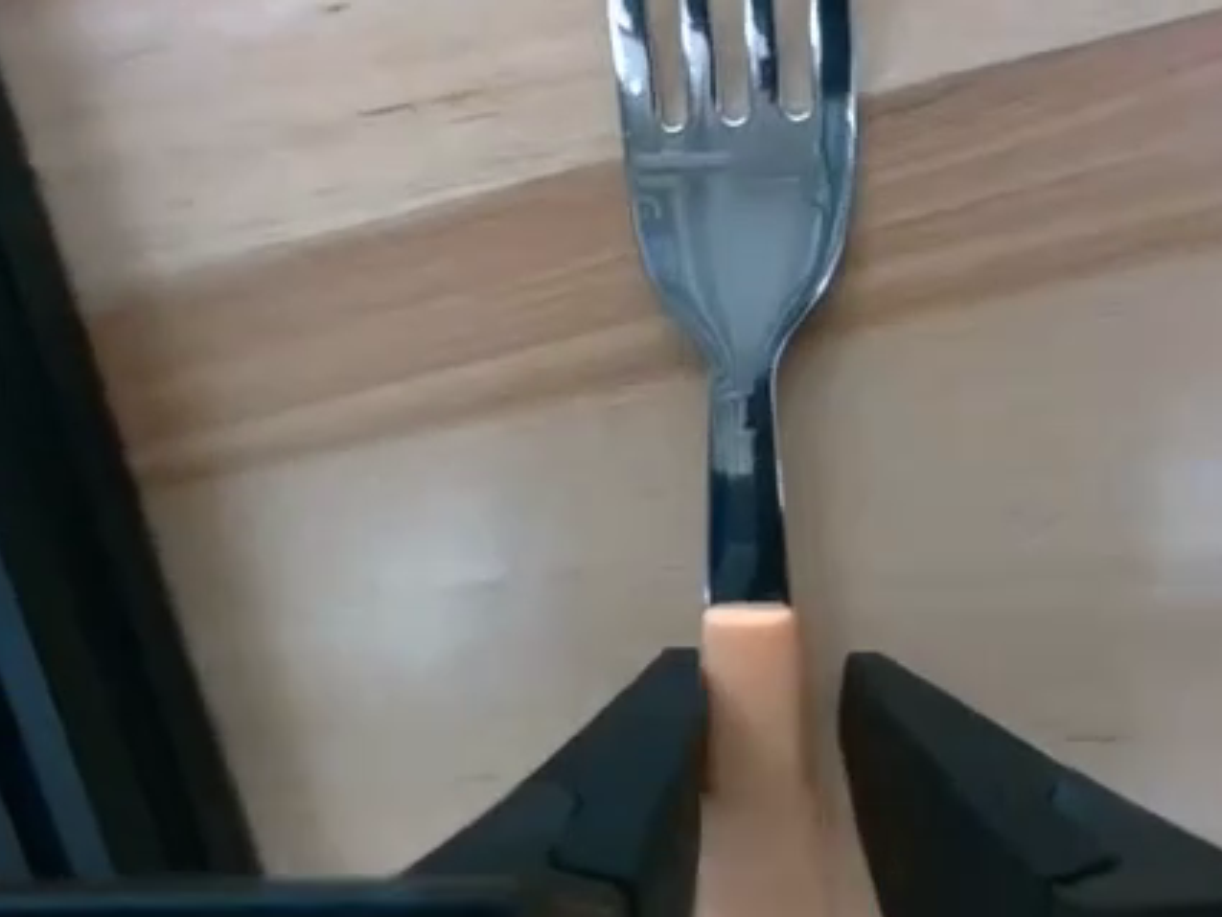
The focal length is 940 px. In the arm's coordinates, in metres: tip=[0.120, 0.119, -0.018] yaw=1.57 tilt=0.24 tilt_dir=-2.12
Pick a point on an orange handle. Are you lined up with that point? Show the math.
Orange handle: at (751, 691)
Where the gripper would land: (778, 688)
Offset right in the image ~ -0.001 m
Offset up in the image ~ 0.005 m
Image right, in the arm's axes = (cos(yaw), sin(yaw)) = (cos(1.57), sin(1.57)) = (0.001, 1.000)
Image up, in the arm's axes = (-sin(yaw), cos(yaw)) = (-1.000, 0.001)
Move = offset right * image right + offset up * image up = -0.001 * (0.001, 1.000) + 0.005 * (-1.000, 0.001) = (-0.005, -0.001) m
Target = tip + move = (0.120, 0.119) + (-0.005, -0.001) = (0.115, 0.118) m
Distance to move = sqrt((-0.005)**2 + (-0.001)**2) = 0.005 m
Lined up (within 0.02 m)? 0.005 < 0.02, so yes
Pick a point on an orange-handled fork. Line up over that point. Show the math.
Orange-handled fork: at (743, 343)
Where the gripper would land: (778, 688)
Offset right in the image ~ -0.003 m
Offset up in the image ~ 0.040 m
Image right, in the arm's axes = (cos(yaw), sin(yaw)) = (cos(1.57), sin(1.57)) = (0.001, 1.000)
Image up, in the arm's axes = (-sin(yaw), cos(yaw)) = (-1.000, 0.001)
Move = offset right * image right + offset up * image up = -0.003 * (0.001, 1.000) + 0.040 * (-1.000, 0.001) = (-0.040, -0.003) m
Target = tip + move = (0.120, 0.119) + (-0.040, -0.003) = (0.080, 0.116) m
Distance to move = sqrt((-0.040)**2 + (-0.003)**2) = 0.040 m
Lined up to begin with (within 0.02 m)? 0.040 >= 0.02, so no
